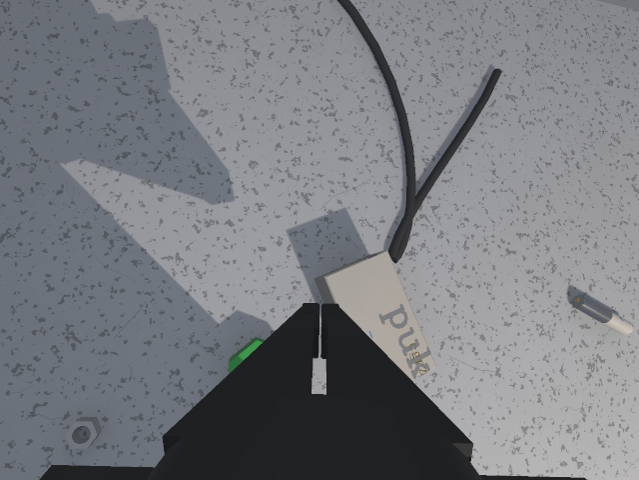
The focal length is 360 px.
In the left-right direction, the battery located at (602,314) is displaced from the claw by 7.7 in right.
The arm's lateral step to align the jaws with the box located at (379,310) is 1.3 in right.
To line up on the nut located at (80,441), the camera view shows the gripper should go down.
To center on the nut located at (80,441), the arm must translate left.
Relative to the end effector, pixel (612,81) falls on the right.
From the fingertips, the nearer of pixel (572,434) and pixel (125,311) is pixel (125,311).
